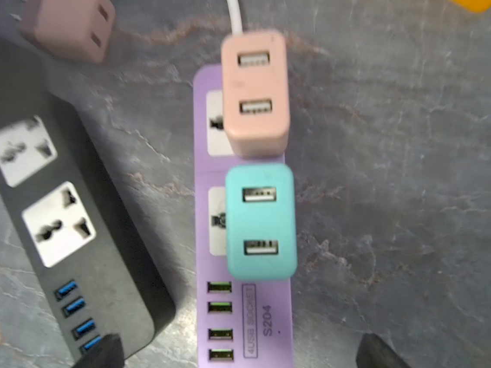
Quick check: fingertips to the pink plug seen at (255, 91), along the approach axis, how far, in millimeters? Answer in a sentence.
In the gripper's forward direction, the gap from the tips to the pink plug seen at (255, 91) measures 54 millimeters.

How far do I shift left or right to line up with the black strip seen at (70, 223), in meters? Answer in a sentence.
To be in line with the black strip seen at (70, 223), the fingertips should slide 0.091 meters left.

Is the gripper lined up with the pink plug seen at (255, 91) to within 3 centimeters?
No

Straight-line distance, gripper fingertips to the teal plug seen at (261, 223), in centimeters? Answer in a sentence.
The teal plug seen at (261, 223) sits 4.0 centimeters from the gripper's fingertips.

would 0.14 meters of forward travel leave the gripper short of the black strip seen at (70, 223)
No

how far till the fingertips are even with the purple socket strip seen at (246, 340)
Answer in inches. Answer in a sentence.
Only counting the approach direction, the purple socket strip seen at (246, 340) is forward of the fingertip plane by 1.4 inches.

